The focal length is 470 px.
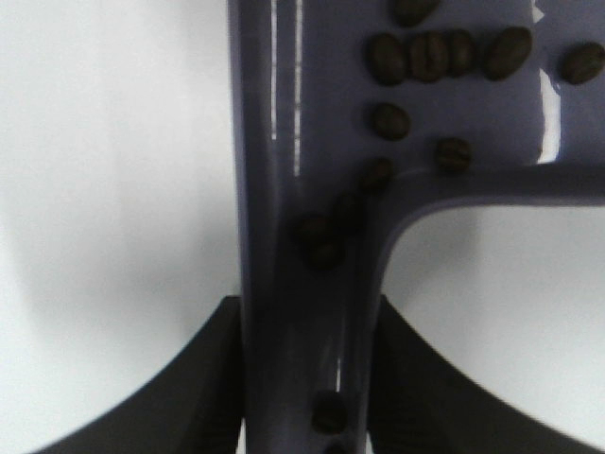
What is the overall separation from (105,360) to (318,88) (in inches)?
3.75

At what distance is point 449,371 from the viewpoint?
0.082m

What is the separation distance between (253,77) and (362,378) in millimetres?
76

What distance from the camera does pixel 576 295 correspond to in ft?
0.409

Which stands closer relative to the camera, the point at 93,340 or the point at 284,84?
the point at 284,84

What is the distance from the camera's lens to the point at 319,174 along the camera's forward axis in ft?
0.358

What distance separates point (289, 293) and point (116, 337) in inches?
2.01

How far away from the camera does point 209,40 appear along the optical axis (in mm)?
104

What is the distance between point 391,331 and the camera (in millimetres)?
96

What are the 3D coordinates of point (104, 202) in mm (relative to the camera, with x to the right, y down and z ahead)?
(-49, -1, 116)

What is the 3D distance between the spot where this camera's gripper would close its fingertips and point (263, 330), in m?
0.010

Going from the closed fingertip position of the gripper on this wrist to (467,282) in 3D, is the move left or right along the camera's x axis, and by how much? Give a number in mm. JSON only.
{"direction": "right", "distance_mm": 44}

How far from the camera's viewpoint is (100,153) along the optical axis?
0.113 meters

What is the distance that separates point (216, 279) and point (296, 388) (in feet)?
0.118

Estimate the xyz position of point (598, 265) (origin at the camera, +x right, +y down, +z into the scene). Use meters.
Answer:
(0.077, 0.015, 0.122)

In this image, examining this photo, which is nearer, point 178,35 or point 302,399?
point 178,35

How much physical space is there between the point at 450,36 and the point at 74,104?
8.6 centimetres

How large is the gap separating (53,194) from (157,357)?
5.3 centimetres

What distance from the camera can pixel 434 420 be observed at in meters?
0.067

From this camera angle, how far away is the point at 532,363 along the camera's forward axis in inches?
5.17

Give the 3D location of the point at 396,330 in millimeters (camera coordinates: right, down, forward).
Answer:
(20, 26, 96)

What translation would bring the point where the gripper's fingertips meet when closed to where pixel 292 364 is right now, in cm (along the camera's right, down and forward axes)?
(-0.2, 1.0, 0.2)

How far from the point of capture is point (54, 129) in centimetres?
11.1

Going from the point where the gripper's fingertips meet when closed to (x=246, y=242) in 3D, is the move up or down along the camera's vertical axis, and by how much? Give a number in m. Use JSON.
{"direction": "up", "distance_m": 0.023}

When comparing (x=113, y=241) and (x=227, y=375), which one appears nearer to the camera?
(x=227, y=375)
